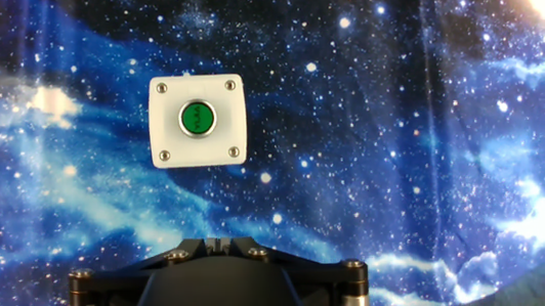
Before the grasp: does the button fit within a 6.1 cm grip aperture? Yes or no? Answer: yes
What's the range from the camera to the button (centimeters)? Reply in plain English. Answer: It's about 34.0 cm away.
